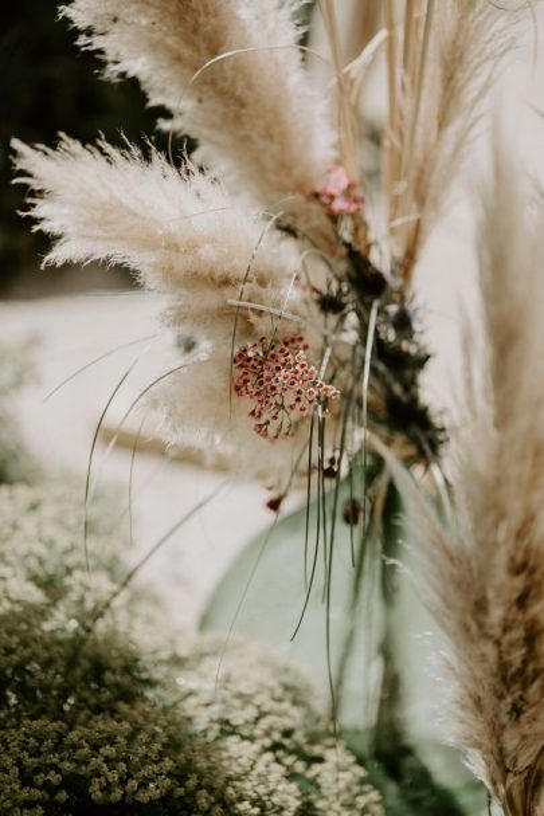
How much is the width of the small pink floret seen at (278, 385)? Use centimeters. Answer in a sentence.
The small pink floret seen at (278, 385) has a width of 8.0 centimeters.
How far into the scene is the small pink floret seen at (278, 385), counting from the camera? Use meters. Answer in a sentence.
The range from the camera to the small pink floret seen at (278, 385) is 0.995 meters.
